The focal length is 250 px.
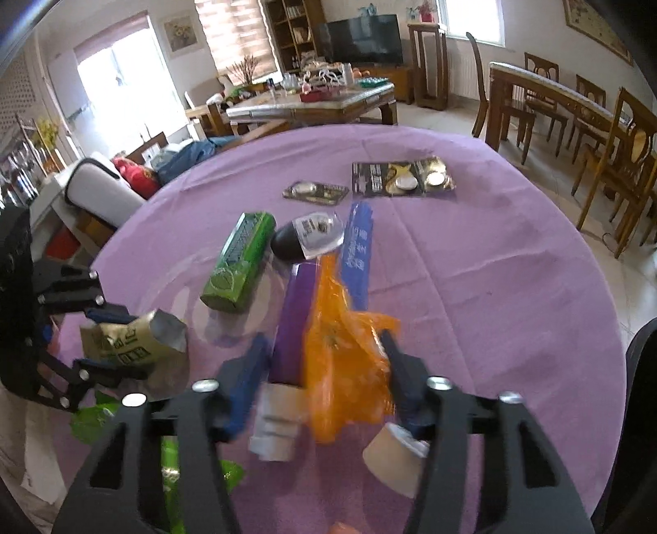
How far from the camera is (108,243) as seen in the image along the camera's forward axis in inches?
10.80

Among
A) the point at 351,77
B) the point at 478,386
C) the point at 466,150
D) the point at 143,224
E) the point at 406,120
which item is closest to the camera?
the point at 478,386

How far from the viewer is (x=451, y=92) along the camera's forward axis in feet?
7.116

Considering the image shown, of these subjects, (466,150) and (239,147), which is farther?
(239,147)

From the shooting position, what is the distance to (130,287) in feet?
0.669

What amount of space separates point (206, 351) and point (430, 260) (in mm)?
159

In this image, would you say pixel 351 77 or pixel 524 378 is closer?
pixel 524 378

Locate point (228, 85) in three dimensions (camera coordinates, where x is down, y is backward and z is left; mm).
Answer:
(-2591, -2557, 1298)

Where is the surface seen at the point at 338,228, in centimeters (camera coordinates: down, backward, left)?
(-3.5, -18.5, -1.1)

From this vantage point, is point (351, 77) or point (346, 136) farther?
point (351, 77)

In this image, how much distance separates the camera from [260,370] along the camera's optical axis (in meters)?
0.097

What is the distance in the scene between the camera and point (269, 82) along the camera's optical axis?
1.775 metres

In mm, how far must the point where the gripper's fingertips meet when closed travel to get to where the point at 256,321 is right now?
51

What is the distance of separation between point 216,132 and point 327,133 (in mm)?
2700

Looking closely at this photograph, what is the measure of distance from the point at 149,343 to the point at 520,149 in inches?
98.41

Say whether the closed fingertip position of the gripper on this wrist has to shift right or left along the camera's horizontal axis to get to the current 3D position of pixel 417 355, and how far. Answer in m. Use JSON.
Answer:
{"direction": "right", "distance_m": 0.048}

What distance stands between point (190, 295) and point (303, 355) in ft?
0.401

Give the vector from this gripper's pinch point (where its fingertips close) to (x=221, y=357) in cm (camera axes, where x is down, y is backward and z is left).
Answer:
(1.5, -1.4, 6.5)

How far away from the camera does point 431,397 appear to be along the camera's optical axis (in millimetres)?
70

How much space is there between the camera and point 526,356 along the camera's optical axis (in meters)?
0.102

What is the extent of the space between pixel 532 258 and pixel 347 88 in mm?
1924

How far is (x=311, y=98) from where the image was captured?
4.607ft

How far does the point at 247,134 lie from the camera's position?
906 millimetres

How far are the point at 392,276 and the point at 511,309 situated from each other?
0.264ft

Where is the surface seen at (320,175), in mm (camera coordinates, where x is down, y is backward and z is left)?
(-102, -247, 4)

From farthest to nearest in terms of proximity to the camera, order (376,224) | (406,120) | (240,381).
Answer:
(406,120) > (376,224) > (240,381)

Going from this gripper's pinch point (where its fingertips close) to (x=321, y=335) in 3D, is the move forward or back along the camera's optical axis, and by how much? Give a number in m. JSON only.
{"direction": "back", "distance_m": 0.030}
